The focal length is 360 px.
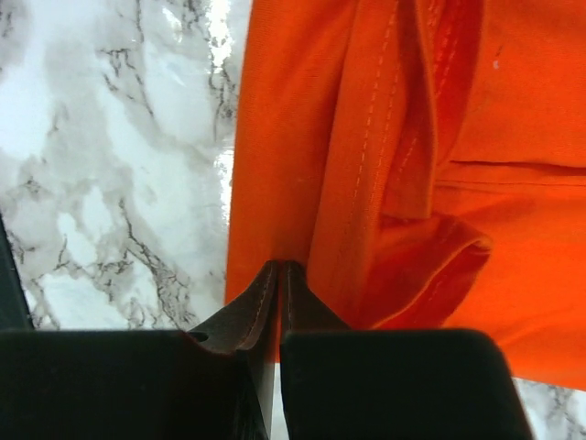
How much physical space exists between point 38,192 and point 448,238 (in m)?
0.18

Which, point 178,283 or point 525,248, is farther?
point 178,283

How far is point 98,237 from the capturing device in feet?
0.55

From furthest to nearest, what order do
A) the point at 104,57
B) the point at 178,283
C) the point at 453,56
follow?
the point at 178,283 → the point at 104,57 → the point at 453,56

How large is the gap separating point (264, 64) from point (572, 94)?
10.9 centimetres

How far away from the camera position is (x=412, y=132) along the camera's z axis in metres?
0.12

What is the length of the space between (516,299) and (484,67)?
0.10 meters

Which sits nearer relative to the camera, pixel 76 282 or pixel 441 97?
pixel 441 97

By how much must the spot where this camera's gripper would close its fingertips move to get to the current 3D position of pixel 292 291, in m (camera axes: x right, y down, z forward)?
(0.005, 0.001, -0.040)

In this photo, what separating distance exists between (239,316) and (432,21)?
106 millimetres

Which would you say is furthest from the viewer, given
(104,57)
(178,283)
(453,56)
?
(178,283)

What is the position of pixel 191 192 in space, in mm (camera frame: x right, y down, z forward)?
(-45, -13, 156)

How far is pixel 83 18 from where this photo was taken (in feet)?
0.45

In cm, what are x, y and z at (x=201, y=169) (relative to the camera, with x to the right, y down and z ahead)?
(-4.0, -2.2, 15.2)

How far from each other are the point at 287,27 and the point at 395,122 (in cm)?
4.7

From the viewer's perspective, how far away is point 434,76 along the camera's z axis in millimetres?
115

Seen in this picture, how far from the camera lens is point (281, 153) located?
0.419ft

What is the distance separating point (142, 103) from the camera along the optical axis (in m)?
0.14

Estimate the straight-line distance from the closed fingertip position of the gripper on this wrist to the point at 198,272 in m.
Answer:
0.04

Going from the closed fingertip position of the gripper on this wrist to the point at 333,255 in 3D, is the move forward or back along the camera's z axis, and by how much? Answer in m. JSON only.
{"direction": "back", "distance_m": 0.024}

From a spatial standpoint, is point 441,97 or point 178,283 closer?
point 441,97

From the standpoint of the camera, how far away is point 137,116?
0.15 metres

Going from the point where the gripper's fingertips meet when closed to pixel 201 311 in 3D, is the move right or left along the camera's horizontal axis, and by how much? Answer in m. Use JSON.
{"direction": "left", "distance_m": 0.040}

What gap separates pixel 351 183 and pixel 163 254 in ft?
0.32

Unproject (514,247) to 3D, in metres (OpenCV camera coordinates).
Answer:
(0.088, 0.010, 0.144)

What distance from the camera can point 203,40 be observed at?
0.444ft

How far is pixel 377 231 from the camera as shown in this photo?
0.418 ft
